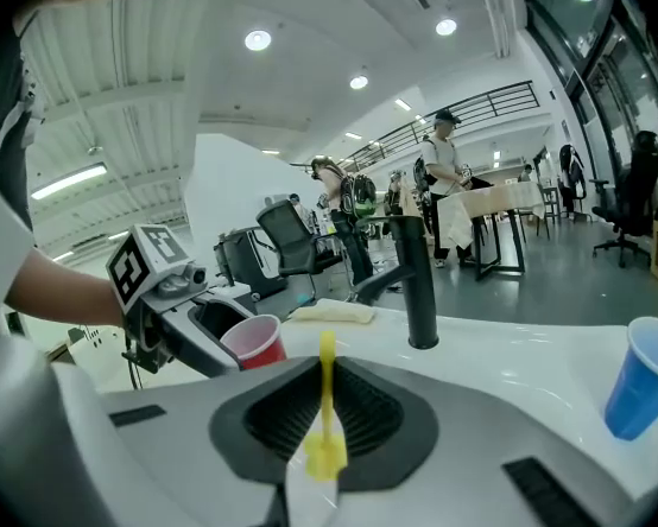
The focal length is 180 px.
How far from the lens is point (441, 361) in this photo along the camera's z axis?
0.188 m

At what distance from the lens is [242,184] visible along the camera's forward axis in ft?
11.201

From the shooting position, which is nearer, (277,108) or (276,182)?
(276,182)

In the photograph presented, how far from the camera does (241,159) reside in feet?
11.315

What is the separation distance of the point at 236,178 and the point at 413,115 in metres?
5.824

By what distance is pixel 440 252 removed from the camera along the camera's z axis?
6.263 ft

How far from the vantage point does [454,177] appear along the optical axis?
1364 mm

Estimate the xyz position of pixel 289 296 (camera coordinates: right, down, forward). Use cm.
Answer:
(-53.1, 43.4, 232.9)

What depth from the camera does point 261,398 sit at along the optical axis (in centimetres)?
6.1

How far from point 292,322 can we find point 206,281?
0.254 metres

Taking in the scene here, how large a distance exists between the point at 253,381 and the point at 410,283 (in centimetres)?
19.7

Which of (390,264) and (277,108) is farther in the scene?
(277,108)

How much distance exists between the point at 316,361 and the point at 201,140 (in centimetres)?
451.5

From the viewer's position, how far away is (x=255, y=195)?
3.626 meters

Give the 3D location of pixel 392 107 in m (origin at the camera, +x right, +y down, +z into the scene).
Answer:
(2.139, -5.306, 4.782)

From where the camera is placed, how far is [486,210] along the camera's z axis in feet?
3.334
